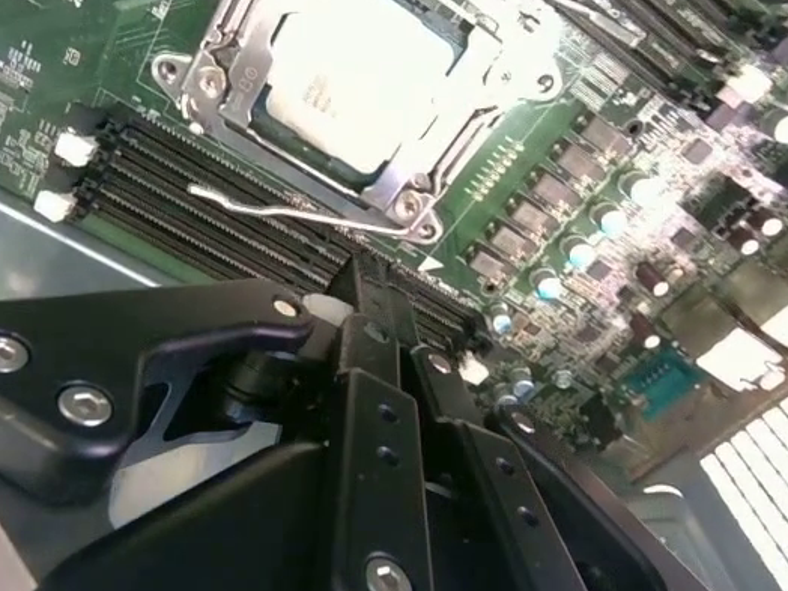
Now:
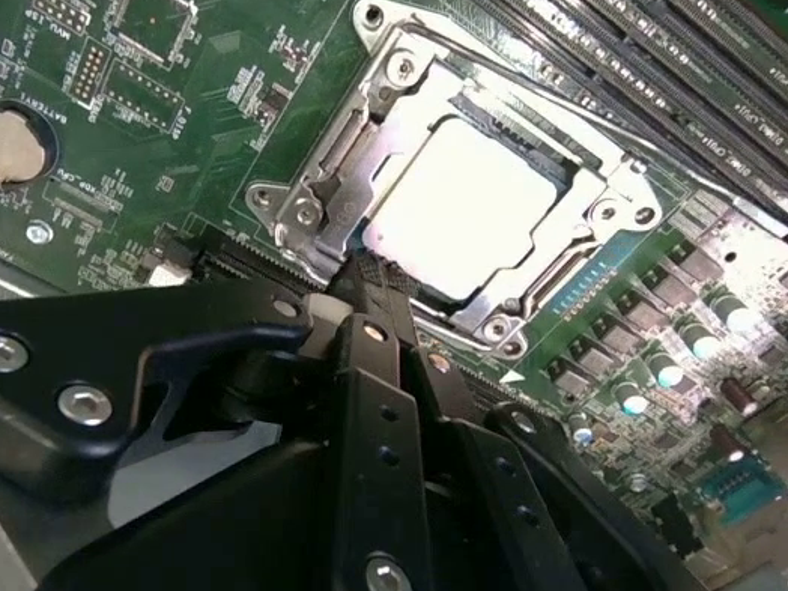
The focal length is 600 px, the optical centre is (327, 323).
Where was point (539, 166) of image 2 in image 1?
[435, 27]
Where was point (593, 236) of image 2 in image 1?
[495, 106]
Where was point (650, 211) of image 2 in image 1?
[550, 78]
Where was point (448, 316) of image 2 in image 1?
[359, 194]
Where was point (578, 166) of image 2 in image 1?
[473, 26]
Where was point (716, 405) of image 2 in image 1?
[633, 292]
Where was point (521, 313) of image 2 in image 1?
[431, 191]
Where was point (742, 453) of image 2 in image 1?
[658, 339]
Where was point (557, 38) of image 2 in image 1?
out of view
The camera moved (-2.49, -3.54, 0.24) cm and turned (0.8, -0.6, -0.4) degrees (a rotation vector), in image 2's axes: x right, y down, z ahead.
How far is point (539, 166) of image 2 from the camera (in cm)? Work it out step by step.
In image 1: (435, 27)
Lens distortion: small
Corrected for the turn = (435, 27) rotated by (-0.8, 0.6, 0.4) degrees = (443, 38)
Shift in y = 38 - 166 = -128 px
Pixels from centre = 38 - 323 = -285 px
Depth = (focal length * move down - pixels from centre * move ahead) / shift = (600 * (-3.54) - (-285) * 0.24) / (-128) = (-2124 - (-68.4)) / (-128) = -2055.6 / (-128) = 16.1 cm
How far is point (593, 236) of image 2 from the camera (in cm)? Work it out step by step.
In image 1: (495, 106)
Lens distortion: small
Corrected for the turn = (495, 106) rotated by (-0.8, 0.6, 0.4) degrees = (502, 116)
Shift in y = 116 - 236 = -120 px
Pixels from centre = 116 - 323 = -207 px
Depth = (focal length * move down - pixels from centre * move ahead) / shift = (600 * (-3.54) - (-207) * 0.24) / (-120) = (-2124 - (-49.68)) / (-120) = -2074.32 / (-120) = 17.3 cm
